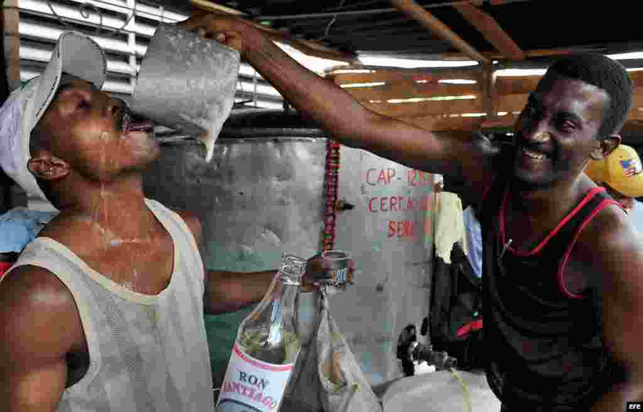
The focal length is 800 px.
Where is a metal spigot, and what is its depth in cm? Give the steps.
Pixel: (420, 353)
Opposite edges: (397, 342), (454, 367)
Size in pixels = sqrt((454 - 397)**2 + (367 - 342)**2) = 62 px
Real size ~ 21.3 cm
Depth = focal length * real size / size in pixels = 800 * 21.3 / 62 = 274.8 cm
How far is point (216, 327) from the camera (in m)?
2.562
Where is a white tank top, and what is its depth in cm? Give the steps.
Pixel: (137, 330)
Opposite edges: (53, 240), (172, 411)
Size in pixels = sqrt((172 - 53)**2 + (411 - 240)**2) = 208 px
Real size ~ 43.2 cm
Depth = focal length * real size / size in pixels = 800 * 43.2 / 208 = 166.2 cm
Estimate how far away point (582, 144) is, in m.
1.664
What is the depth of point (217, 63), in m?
1.525
